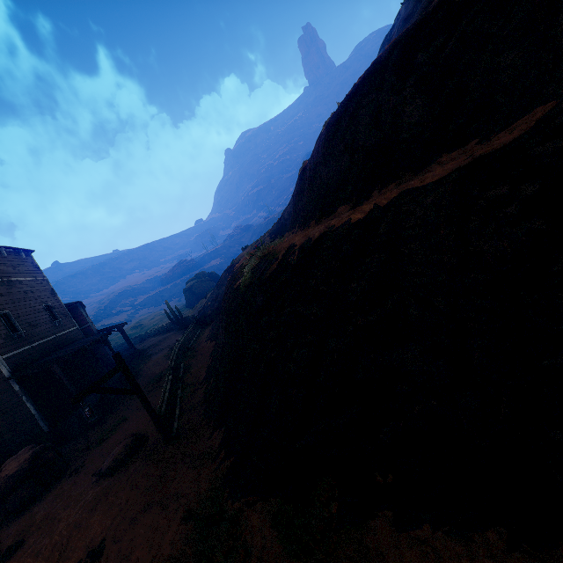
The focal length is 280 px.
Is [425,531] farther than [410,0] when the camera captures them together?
No

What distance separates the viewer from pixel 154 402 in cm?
1278

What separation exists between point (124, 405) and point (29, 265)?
481 inches

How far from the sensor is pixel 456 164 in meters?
4.17

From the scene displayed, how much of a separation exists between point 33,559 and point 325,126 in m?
13.9

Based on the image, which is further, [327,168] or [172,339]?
[172,339]

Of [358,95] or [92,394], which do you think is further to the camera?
[92,394]

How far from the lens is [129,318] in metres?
70.6

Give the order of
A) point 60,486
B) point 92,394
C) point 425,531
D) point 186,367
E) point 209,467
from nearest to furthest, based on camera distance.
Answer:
point 425,531, point 209,467, point 60,486, point 186,367, point 92,394

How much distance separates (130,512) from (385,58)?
12.0 m

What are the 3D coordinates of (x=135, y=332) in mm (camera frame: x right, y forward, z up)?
(-29772, 57219, -10281)

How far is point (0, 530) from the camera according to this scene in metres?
8.61

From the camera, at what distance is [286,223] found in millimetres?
25234

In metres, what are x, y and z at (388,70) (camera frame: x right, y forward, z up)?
(2.49, 6.56, 4.91)

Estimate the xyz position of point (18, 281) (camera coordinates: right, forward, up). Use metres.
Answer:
(-15.75, 16.83, 0.03)

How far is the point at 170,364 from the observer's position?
1327 centimetres

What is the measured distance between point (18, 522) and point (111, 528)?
541cm

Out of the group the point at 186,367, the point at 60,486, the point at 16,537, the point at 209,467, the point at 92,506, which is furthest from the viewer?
the point at 186,367

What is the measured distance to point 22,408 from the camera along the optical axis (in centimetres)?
1300

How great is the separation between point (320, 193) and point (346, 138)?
61.8 inches

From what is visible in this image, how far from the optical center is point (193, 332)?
840 inches

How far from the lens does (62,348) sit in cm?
1642

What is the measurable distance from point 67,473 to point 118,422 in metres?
2.50
